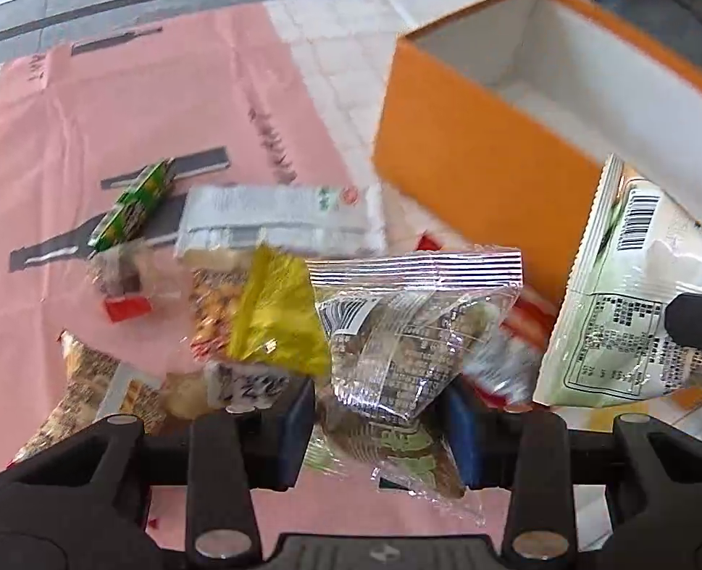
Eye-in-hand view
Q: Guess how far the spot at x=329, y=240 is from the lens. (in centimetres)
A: 35.0cm or so.
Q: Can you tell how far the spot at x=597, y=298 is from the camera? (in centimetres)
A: Maybe 18.3cm.
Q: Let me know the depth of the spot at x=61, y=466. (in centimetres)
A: 7.8cm.
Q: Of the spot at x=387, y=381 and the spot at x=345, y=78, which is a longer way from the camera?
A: the spot at x=345, y=78
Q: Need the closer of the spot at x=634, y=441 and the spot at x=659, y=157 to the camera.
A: The spot at x=634, y=441 is the nearer one.
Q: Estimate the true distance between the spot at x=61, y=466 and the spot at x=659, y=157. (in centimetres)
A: Roughly 51.1cm.
